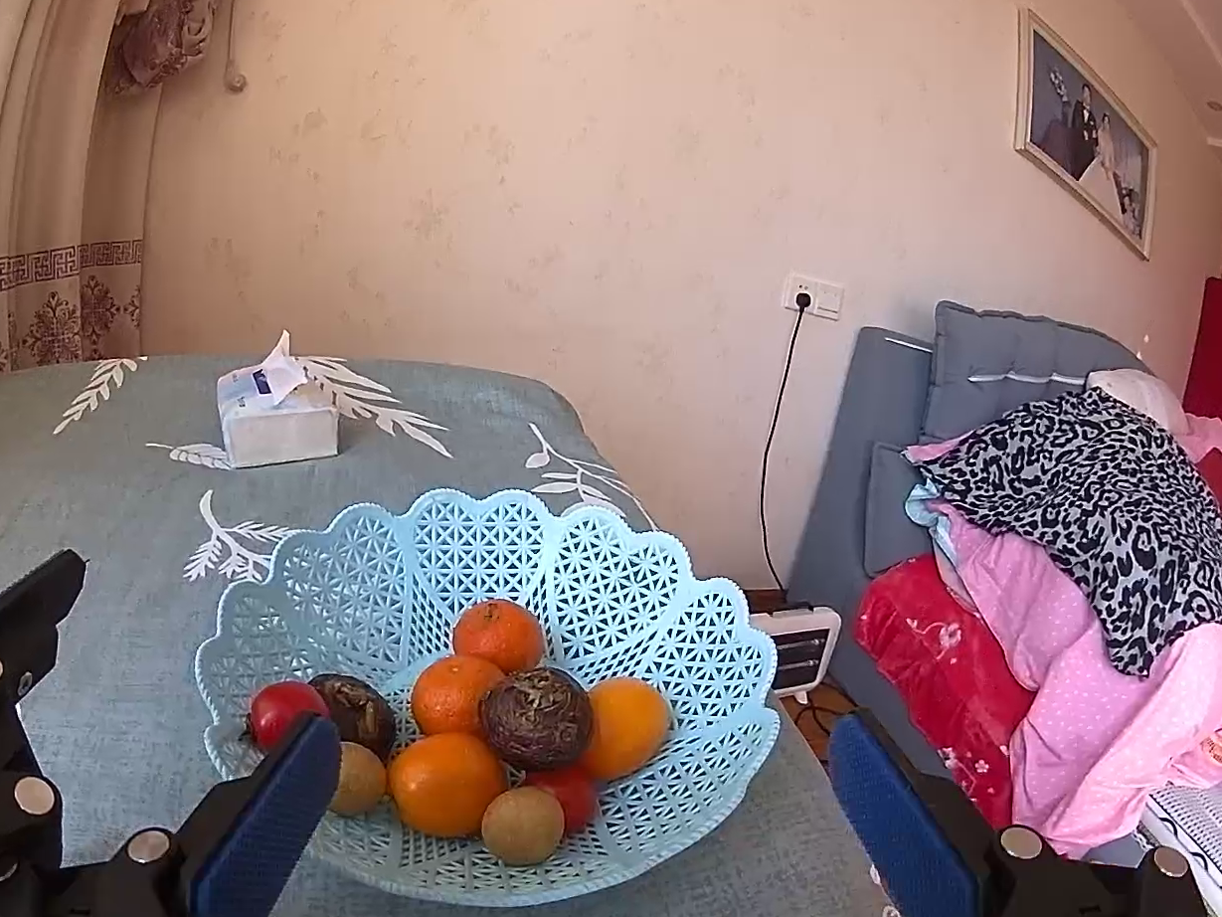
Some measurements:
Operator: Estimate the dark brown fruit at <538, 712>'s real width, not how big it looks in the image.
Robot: 3.6 cm
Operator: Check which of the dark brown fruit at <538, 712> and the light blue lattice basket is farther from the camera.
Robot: the light blue lattice basket
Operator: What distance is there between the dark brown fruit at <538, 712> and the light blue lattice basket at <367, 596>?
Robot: 12.4 cm
